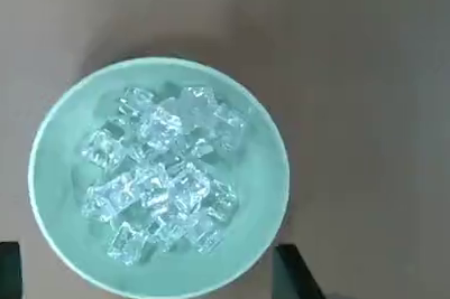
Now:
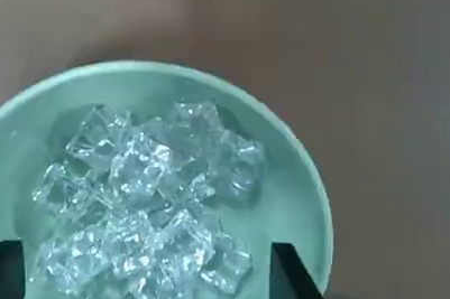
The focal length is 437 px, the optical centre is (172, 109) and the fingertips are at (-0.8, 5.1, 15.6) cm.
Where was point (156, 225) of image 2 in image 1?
[170, 174]
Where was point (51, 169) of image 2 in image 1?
[96, 134]
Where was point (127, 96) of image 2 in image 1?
[152, 81]
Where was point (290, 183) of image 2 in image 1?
[263, 143]
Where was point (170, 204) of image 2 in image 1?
[180, 159]
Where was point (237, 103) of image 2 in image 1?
[228, 88]
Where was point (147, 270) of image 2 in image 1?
[164, 204]
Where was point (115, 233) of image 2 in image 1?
[141, 178]
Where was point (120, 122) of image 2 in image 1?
[146, 100]
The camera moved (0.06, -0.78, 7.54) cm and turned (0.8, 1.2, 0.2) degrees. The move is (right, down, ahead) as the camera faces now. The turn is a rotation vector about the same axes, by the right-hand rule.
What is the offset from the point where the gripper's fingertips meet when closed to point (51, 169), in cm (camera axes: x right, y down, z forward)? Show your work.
Match in image 1: (96, 134)
Lens distortion: small
Without the rotation = (96, 134) rotated by (-0.8, -1.2, -0.2) degrees = (87, 141)
Parallax in x = 87 - 51 = 36 px
Pixels from centre = 87 - 172 = -85 px
Depth = (focal length × move right - pixels from centre × move ahead) / parallax = (437 × 0.06 - (-85) × 7.54) / 36 = (26.22 - (-640.9)) / 36 = 667.12 / 36 = 18.5 cm
Right of the camera = (x - centre x) × depth / focal length = (51 - 172) × 18.5 / 437 = -5.1 cm
Down from the camera = (y - centre y) × depth / focal length = (169 - 109) × 18.5 / 437 = 2.5 cm
From the fingertips = (right, down, depth) - fingertips = (-5.1, 2.5, 18.5) - (-0.8, 5.1, 15.6) = (-4.3, -2.6, 2.9) cm
If I closed now, would that point be between the fingertips? no
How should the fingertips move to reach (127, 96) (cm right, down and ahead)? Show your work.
Match in image 1: (152, 81)
Lens distortion: small
Without the rotation = (152, 81) rotated by (-0.8, -1.2, -0.2) degrees = (143, 87)
Parallax in x = 143 - 127 = 16 px
Pixels from centre = 143 - 172 = -29 px
Depth = (focal length × move right - pixels from centre × move ahead) / parallax = (437 × 0.06 - (-29) × 7.54) / 16 = (26.22 - (-218.66)) / 16 = 244.88 / 16 = 15.3 cm
Right of the camera = (x - centre x) × depth / focal length = (127 - 172) × 15.3 / 437 = -1.6 cm
Down from the camera = (y - centre y) × depth / focal length = (96 - 109) × 15.3 / 437 = -0.5 cm
From the fingertips = (right, down, depth) - fingertips = (-1.6, -0.5, 15.3) - (-0.8, 5.1, 15.6) = (-0.8, -5.6, -0.3) cm
If I closed now, would that point be between the fingertips? no
